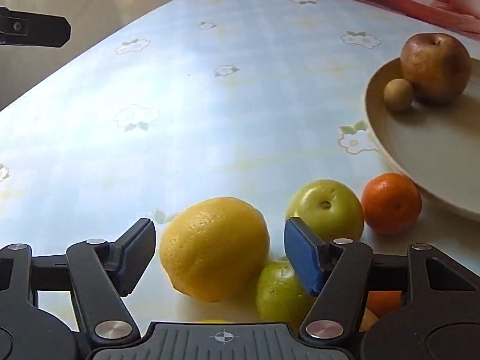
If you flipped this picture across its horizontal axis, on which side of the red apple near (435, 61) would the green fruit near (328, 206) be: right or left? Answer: left
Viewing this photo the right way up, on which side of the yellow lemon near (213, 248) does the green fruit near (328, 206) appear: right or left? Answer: right
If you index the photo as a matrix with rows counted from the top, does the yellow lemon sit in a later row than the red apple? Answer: yes
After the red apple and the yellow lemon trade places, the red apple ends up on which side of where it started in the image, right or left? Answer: left
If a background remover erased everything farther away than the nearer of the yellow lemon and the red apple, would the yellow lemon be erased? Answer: no
